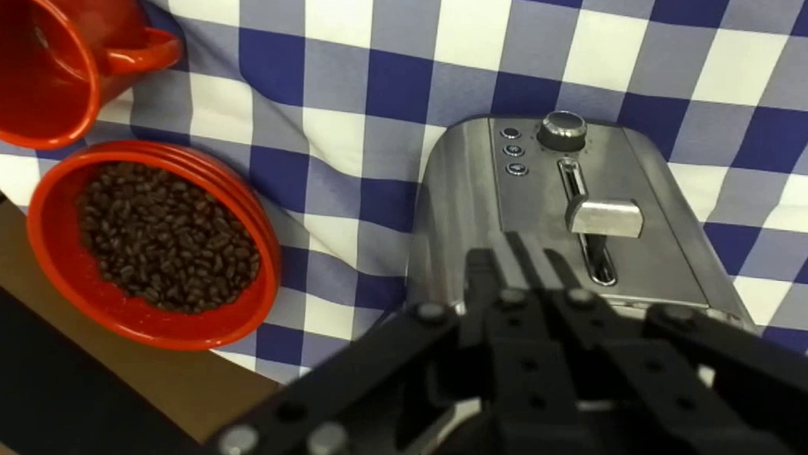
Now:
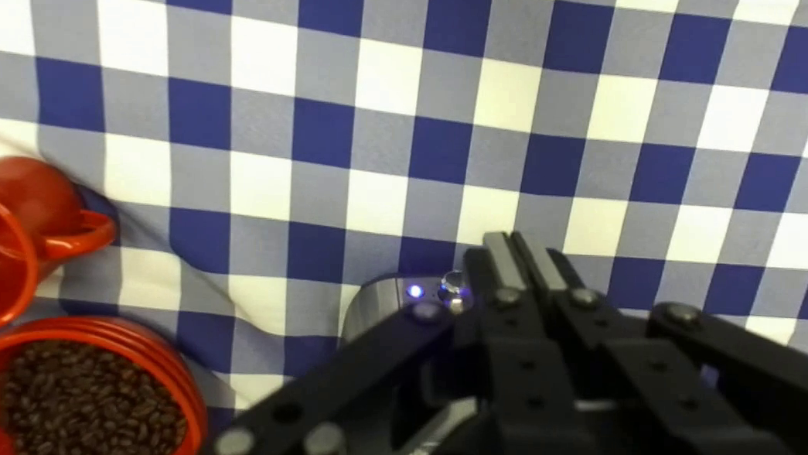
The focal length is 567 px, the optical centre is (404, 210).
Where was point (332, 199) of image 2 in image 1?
[419, 23]
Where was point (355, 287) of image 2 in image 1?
[440, 128]
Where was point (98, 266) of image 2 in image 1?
[167, 92]
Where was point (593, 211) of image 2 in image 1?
[740, 48]
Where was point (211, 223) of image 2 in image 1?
[284, 48]
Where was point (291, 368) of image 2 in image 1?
[367, 213]
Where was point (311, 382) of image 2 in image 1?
on the gripper
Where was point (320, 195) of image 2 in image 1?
[406, 18]
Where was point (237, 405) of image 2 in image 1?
[311, 246]
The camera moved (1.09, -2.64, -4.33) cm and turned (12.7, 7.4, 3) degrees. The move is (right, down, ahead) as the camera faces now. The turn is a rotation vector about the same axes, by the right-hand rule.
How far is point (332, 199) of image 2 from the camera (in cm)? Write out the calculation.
Match in image 1: (419, 23)
Lens distortion: small
Corrected for the turn = (419, 23) rotated by (-12.7, -7.4, -3) degrees = (340, 156)
Disparity in y = 156 - 199 = -43 px
Pixels from centre = 156 - 210 = -54 px
Depth = (focal length * move down - pixels from centre * move ahead) / disparity = (567 * (-2.64) - (-54) * (-4.33)) / (-43) = (-1496.88 - 233.82) / (-43) = -1730.7 / (-43) = 40.2 cm
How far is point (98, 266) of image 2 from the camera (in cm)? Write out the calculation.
Match in image 1: (167, 92)
Lens distortion: small
Corrected for the turn = (167, 92) rotated by (-12.7, -7.4, -3) degrees = (78, 231)
Disparity in y = 231 - 266 = -35 px
Pixels from centre = 231 - 210 = 21 px
Depth = (focal length * move down - pixels from centre * move ahead) / disparity = (567 * (-2.64) - 21 * (-4.33)) / (-35) = (-1496.88 - (-90.93)) / (-35) = -1405.95 / (-35) = 40.2 cm
